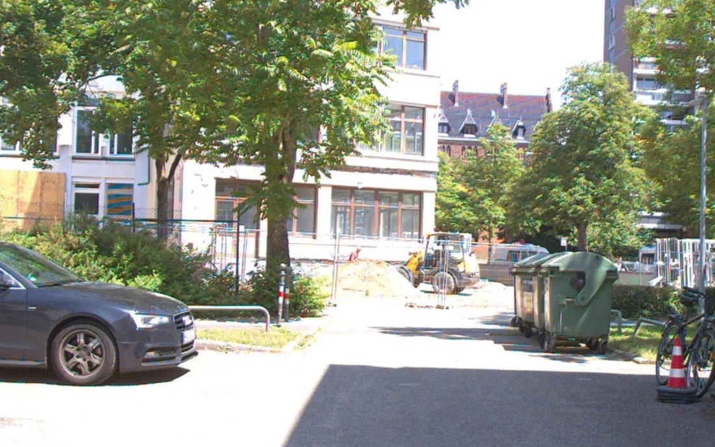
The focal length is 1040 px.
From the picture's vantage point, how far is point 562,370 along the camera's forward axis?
496 inches

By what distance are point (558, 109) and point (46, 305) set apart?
52419 mm

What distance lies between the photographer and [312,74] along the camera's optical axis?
20.0 metres

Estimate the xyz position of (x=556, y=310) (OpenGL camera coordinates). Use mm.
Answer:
(2955, -1229, -15295)

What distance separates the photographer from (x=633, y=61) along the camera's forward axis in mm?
21979

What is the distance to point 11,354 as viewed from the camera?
1065 cm

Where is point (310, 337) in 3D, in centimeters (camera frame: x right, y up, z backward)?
(-74, -173, -1669)

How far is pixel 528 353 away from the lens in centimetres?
1491

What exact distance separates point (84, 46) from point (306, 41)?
206 inches

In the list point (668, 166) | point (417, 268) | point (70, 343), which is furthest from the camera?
point (417, 268)

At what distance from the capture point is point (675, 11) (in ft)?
75.3

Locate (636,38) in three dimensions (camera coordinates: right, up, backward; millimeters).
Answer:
(5966, 3783, -22060)

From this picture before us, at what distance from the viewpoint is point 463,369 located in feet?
41.2

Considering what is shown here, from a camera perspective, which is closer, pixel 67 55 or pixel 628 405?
pixel 628 405

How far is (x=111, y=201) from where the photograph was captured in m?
53.8

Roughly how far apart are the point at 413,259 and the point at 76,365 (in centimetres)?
3422

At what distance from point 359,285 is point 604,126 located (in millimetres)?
26365

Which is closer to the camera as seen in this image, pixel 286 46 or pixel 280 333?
pixel 280 333

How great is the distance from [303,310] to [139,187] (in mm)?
33383

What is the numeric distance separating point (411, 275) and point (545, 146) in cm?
2305

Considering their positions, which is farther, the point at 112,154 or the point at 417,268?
the point at 112,154

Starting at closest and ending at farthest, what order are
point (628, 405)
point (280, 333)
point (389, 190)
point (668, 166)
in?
point (628, 405)
point (280, 333)
point (668, 166)
point (389, 190)

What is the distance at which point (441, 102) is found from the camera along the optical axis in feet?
177
